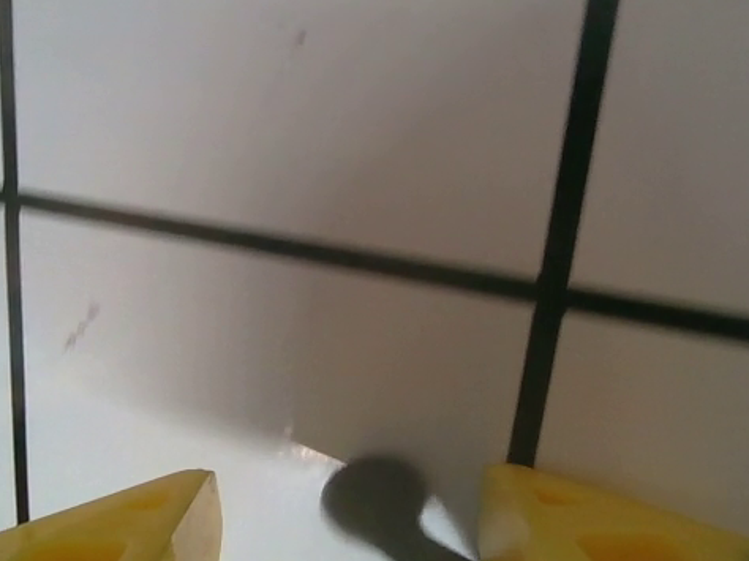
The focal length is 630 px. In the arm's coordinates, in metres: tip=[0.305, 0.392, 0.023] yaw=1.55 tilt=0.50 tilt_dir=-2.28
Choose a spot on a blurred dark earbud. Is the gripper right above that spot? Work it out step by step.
Blurred dark earbud: at (378, 500)
Spot straight below the gripper: (370, 471)
Offset right in the picture ≈ 0.001 m
Offset up in the picture ≈ -0.005 m
Picture right, in the arm's axes = (cos(yaw), sin(yaw)) = (cos(1.55), sin(1.55)) = (0.021, 1.000)
Picture up, in the arm's axes = (-sin(yaw), cos(yaw)) = (-1.000, 0.021)
Move = offset right × picture right + offset up × picture up = 0.001 × (0.021, 1.000) + (-0.005) × (-1.000, 0.021) = (0.005, 0.001) m
Target = tip + move = (0.305, 0.392) + (0.005, 0.001) = (0.310, 0.393) m
Length of the move = √(0.005² + 0.001²) = 0.005 m
Lined up (within 0.02 m)? 0.005 < 0.02, so yes
